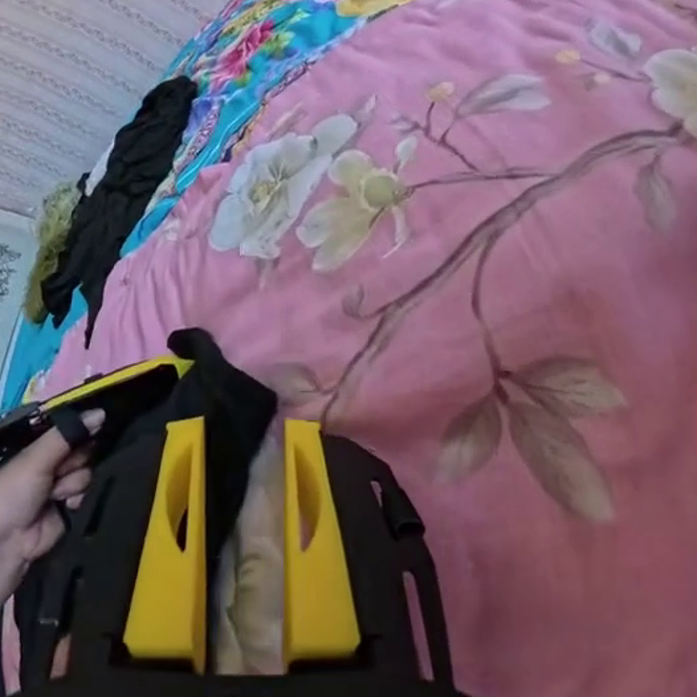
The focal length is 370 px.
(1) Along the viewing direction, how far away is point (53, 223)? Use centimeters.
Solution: 84.1 cm
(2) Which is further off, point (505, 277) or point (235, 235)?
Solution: point (235, 235)
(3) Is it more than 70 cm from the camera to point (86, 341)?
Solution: no
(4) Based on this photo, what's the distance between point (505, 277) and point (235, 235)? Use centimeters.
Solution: 18.7 cm
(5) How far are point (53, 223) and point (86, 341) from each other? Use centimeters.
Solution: 73.0 cm
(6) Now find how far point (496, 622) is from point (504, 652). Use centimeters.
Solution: 1.1 cm
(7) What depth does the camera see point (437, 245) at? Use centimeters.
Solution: 15.9 cm
